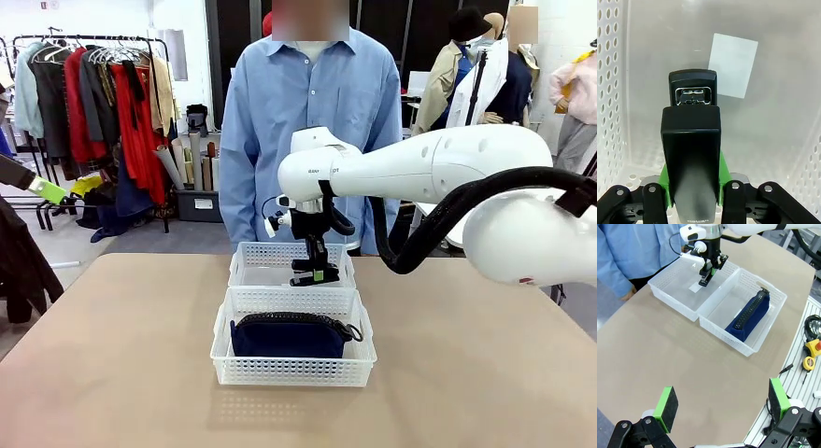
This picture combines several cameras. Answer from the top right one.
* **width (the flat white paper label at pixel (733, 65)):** 3 cm
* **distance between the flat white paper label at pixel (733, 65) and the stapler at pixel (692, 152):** 10 cm
